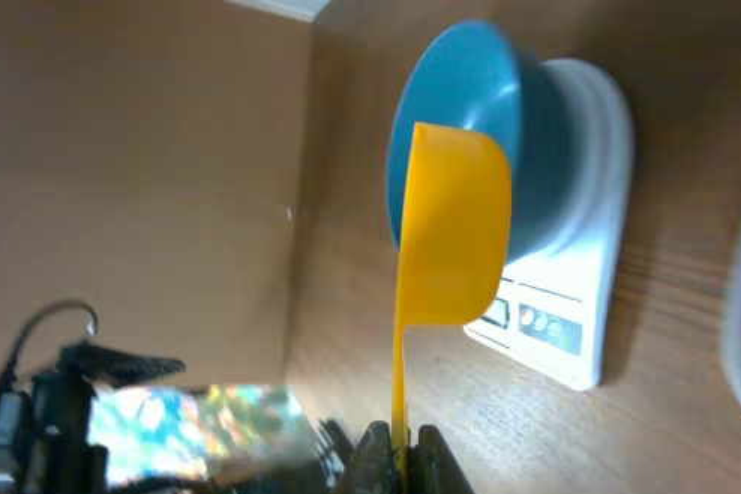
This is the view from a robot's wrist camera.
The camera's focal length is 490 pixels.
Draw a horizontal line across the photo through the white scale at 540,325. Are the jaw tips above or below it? Below
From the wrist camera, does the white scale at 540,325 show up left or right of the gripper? Right
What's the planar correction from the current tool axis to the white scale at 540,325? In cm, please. Right 9.2 cm, down 11.2 cm
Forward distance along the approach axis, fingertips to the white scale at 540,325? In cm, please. 23.3 cm
